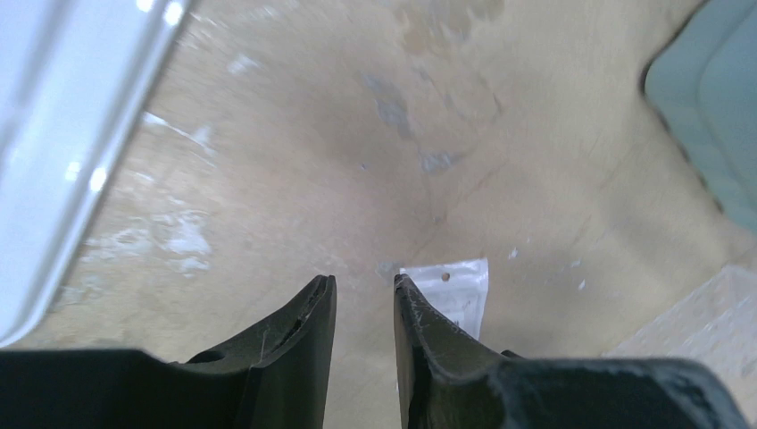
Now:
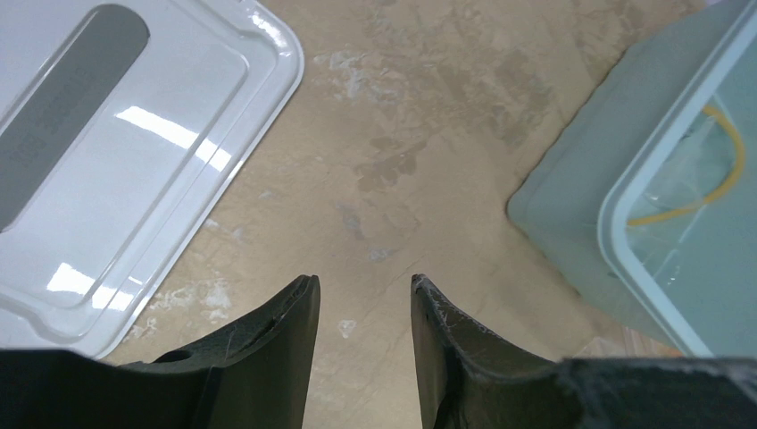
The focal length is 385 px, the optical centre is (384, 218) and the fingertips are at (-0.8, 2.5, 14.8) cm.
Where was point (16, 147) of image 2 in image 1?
out of view
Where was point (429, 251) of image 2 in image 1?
[515, 155]
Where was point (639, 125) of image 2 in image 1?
out of view
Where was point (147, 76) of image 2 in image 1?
out of view
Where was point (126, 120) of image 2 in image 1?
out of view
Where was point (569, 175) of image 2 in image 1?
out of view
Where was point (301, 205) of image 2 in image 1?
[305, 82]
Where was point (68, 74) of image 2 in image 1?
out of view
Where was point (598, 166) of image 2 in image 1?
out of view
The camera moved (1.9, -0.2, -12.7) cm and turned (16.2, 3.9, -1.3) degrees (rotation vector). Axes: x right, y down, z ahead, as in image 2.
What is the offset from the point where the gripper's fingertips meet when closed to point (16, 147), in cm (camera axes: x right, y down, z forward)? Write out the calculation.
Match in image 1: out of view, so can't triangulate
Depth by eye: about 23.8 cm
Right of the camera: about -23.0 cm
Down from the camera: about -4.4 cm
From the fingertips = (right, down, depth) - fingertips = (-23.0, -4.4, 23.8) - (-0.8, 2.5, 14.8) = (-22.2, -6.9, 9.0) cm
Is that point where the fingertips would close? no
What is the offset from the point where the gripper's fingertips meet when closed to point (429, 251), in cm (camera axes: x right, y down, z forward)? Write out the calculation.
Match in image 1: (515, 155)
Lens distortion: small
Without the rotation = (515, 155) rotated by (-16.2, -3.9, 1.3) degrees = (486, 267)
Parallax in x = 486 - 429 = 57 px
Pixels from centre = 486 - 384 = 102 px
Depth = (focal length * move right - pixels from centre * move ahead) / parallax = (385 * 1.9 - 102 * (-12.7)) / 57 = (731.5 - (-1295.4)) / 57 = 2026.9 / 57 = 35.6 cm
Right of the camera = (x - centre x) * depth / focal length = (429 - 384) * 35.6 / 385 = 4.2 cm
Down from the camera = (y - centre y) * depth / focal length = (251 - 218) * 35.6 / 385 = 3.1 cm
From the fingertips = (right, down, depth) - fingertips = (4.2, 3.1, 35.6) - (-0.8, 2.5, 14.8) = (5.0, 0.6, 20.8) cm
Is that point where the fingertips would close? no
